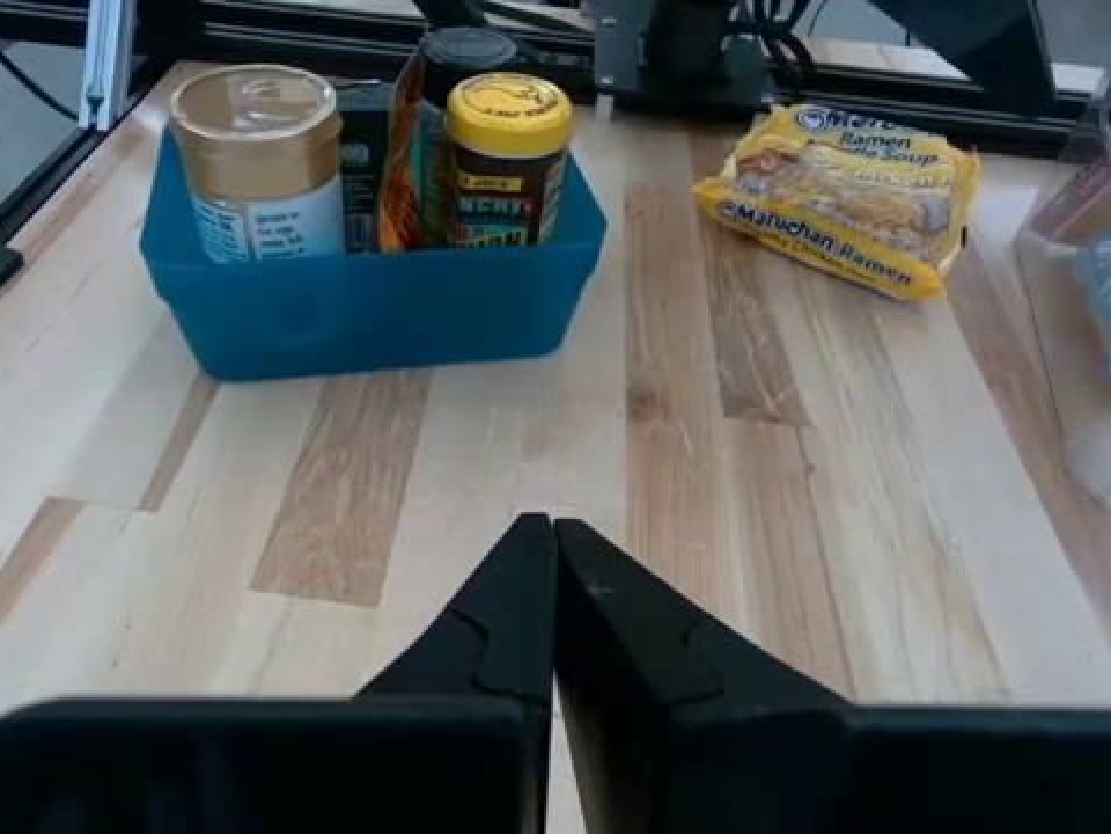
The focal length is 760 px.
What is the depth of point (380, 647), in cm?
25.3
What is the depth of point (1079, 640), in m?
0.27
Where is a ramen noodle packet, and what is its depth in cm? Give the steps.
Position in the image: (841, 186)
Endpoints: (734, 148), (962, 233)
Apparent span = √((962 − 734)² + (233 − 148)²) = 243 px
Actual span ≈ 12.8 cm
Distance from the camera = focal length × actual span ÷ apparent span = 760 × 12.8 ÷ 243 = 40.0 cm
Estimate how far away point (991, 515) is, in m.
0.31
